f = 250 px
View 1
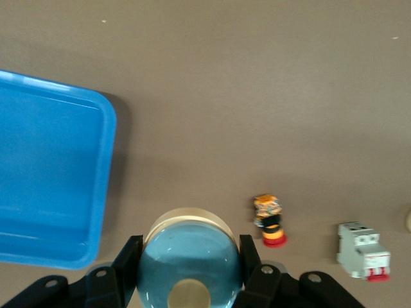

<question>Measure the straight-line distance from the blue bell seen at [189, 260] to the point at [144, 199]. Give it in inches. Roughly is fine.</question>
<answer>11 inches</answer>
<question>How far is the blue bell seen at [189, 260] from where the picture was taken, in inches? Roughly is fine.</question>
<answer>5 inches</answer>
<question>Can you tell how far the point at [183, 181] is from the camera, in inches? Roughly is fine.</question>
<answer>15 inches</answer>
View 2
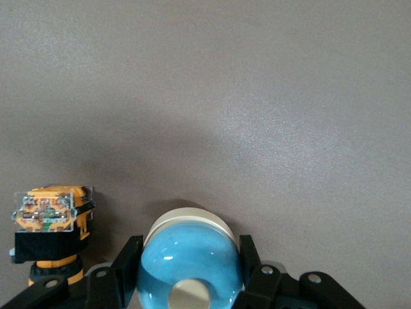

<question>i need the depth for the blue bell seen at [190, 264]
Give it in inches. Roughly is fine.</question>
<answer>5 inches</answer>
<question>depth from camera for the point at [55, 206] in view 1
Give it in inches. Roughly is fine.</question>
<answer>15 inches</answer>
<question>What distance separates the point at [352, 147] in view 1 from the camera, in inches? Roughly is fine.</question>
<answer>15 inches</answer>
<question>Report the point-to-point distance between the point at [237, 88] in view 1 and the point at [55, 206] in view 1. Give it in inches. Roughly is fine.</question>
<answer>13 inches</answer>
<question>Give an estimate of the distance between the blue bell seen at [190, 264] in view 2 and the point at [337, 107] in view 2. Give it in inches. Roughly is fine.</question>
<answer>5 inches</answer>
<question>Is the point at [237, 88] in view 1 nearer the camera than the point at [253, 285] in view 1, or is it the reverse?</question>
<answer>the point at [253, 285] in view 1</answer>
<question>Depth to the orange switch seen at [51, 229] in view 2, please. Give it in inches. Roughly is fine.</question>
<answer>6 inches</answer>
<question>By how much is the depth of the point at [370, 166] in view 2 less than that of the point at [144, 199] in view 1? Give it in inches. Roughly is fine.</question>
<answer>8 inches</answer>
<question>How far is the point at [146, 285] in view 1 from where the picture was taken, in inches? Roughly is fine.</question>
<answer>5 inches</answer>
